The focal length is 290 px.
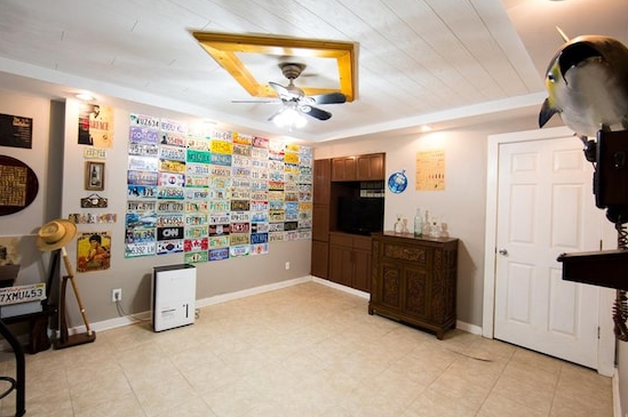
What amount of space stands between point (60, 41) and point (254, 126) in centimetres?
213

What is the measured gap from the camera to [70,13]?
161 centimetres

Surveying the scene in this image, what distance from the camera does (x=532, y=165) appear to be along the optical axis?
303 centimetres

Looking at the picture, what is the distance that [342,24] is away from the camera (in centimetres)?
173

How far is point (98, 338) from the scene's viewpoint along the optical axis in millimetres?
2822

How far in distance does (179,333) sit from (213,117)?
2422 mm

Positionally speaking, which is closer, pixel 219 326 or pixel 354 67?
pixel 354 67

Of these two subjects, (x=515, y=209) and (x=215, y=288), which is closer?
(x=515, y=209)

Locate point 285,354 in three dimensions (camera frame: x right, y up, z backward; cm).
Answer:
(-27, -132, -269)

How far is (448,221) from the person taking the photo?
362 cm

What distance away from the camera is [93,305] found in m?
2.96

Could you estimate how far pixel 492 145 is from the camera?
326 cm

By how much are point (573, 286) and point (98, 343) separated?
14.5 feet

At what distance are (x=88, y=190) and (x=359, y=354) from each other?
3130 mm

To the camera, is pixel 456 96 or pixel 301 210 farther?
pixel 301 210

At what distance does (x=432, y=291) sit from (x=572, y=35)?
239 cm

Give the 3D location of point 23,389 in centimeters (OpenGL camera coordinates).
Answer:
(-186, -115, -180)

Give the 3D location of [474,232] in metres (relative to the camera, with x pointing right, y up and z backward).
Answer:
(1.79, -0.27, -3.44)

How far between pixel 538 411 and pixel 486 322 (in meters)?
1.21

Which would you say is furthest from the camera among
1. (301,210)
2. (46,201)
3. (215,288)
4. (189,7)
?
(301,210)

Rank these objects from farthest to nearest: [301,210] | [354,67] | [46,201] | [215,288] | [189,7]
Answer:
[301,210], [215,288], [46,201], [354,67], [189,7]

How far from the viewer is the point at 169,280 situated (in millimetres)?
3126

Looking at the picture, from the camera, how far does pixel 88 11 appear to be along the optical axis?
5.27ft
